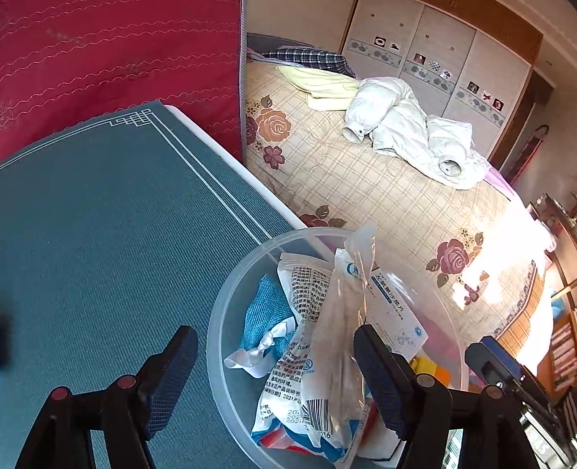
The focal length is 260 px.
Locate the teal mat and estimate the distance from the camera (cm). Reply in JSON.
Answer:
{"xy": [86, 238], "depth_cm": 20.1}

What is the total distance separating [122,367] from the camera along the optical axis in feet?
0.460

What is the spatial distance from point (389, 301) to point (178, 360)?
0.182 meters

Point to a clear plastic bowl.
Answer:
(215, 334)

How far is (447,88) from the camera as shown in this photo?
7.862 ft

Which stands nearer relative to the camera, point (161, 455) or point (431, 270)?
point (161, 455)

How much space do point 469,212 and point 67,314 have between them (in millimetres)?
1074

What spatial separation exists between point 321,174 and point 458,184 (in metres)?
0.521

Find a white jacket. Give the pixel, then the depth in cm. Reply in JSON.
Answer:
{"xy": [401, 132], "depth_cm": 82.0}

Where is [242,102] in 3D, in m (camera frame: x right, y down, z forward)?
(-0.129, -0.386, 0.680)

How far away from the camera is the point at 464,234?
2.552 ft

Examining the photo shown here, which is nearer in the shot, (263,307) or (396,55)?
(263,307)

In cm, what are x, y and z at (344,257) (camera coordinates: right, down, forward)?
(3.3, 1.3, 15.1)

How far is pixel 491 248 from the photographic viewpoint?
2.493 feet

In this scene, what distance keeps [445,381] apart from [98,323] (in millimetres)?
286

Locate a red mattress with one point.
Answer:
(86, 48)

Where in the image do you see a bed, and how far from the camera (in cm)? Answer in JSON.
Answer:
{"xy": [359, 183], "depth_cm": 83.9}

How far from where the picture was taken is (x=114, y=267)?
0.630ft

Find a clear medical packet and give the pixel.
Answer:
(339, 334)

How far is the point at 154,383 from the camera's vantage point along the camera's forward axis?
0.210 feet

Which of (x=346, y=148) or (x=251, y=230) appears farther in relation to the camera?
(x=346, y=148)

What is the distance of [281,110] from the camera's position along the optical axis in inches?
33.50

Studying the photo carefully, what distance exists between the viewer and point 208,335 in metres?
0.147
